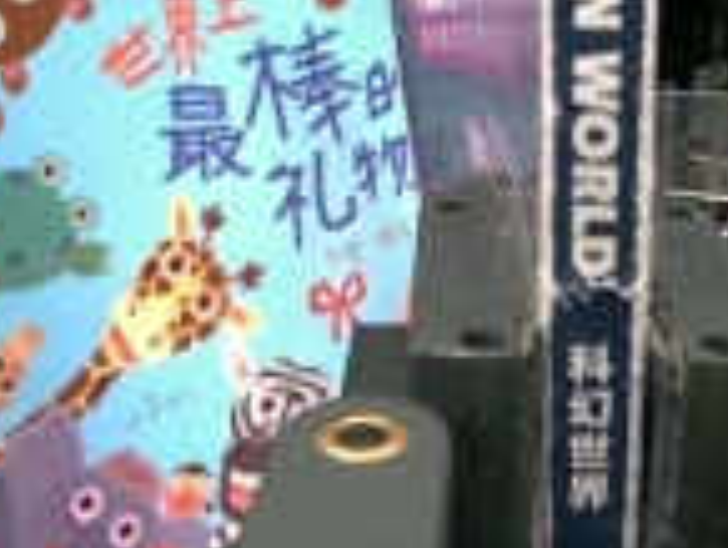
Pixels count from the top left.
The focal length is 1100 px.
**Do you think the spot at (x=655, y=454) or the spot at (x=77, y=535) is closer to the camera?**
The spot at (x=655, y=454)

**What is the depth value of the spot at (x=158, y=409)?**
31.7 centimeters

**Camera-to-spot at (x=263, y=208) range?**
32.5 centimeters

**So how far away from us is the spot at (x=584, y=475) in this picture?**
7.5 centimeters

